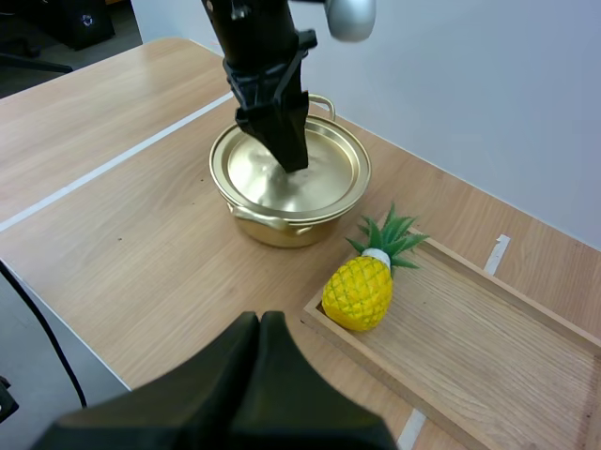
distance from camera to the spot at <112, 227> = 0.40m
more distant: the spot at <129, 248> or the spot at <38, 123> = the spot at <38, 123>
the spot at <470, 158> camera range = 0.48m
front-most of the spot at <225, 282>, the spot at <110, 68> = the spot at <225, 282>
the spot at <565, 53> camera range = 0.35m
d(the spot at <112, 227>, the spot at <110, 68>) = 0.34m
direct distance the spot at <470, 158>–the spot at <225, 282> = 0.35m
